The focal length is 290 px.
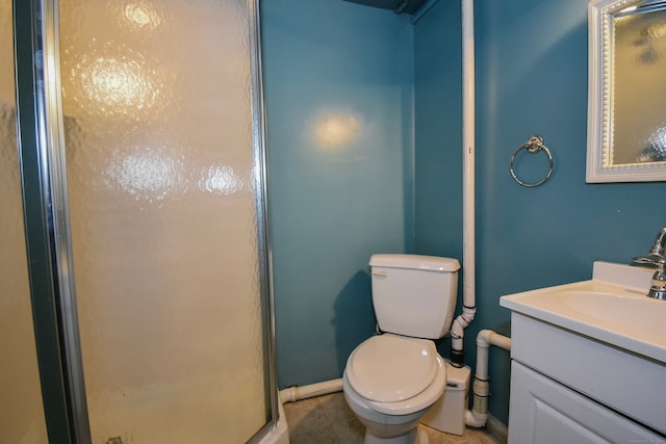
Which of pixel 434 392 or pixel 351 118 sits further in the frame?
pixel 351 118

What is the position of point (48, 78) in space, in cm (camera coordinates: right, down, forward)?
(-64, -32, 64)

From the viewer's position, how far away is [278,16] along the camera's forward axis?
1.50m

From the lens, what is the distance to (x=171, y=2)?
911mm

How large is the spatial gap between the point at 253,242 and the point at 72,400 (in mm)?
658

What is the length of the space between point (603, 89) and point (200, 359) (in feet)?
5.24

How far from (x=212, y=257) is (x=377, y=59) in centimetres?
145

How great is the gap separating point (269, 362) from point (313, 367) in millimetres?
558

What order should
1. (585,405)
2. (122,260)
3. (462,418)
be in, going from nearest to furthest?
(585,405), (122,260), (462,418)

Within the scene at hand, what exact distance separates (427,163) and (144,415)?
1693 millimetres

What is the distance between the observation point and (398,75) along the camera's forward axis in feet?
5.72

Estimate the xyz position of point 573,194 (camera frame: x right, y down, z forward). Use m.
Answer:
(0.85, -0.10, 1.01)

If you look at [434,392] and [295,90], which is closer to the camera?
[434,392]

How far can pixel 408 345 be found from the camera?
1.28 metres

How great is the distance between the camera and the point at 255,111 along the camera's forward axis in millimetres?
1146

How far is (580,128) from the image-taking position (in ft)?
3.20

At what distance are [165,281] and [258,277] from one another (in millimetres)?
336

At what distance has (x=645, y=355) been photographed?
1.75ft

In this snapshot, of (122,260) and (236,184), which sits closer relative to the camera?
(122,260)

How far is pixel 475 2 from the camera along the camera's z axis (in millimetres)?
1334

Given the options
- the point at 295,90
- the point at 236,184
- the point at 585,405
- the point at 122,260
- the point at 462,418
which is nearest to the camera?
the point at 585,405

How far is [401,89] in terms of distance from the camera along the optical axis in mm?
1751

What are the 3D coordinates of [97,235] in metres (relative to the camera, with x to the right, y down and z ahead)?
(-0.68, 0.04, 0.83)
